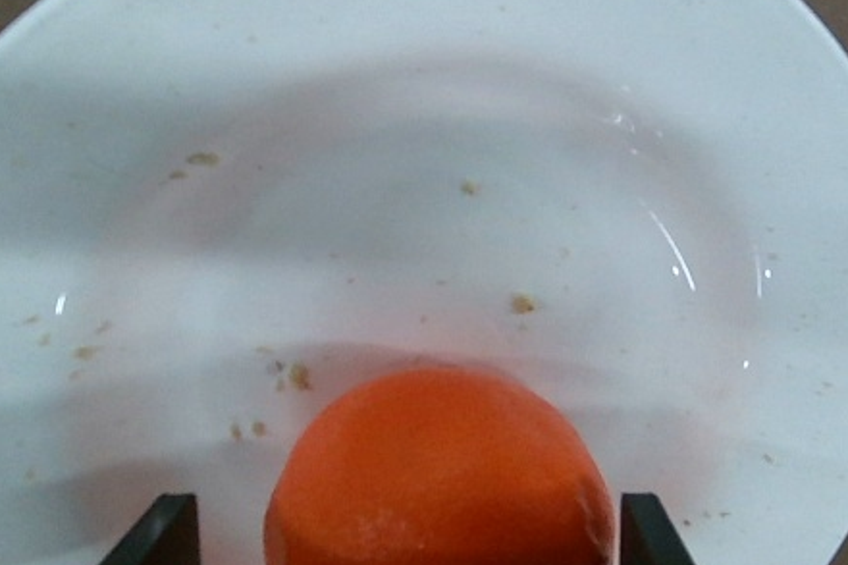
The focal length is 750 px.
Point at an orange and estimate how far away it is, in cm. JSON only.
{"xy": [436, 521], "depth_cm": 13.3}
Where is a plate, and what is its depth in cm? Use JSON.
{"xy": [415, 85], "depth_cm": 15.7}
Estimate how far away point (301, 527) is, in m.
0.137
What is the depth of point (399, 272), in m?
0.176
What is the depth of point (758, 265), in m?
0.183
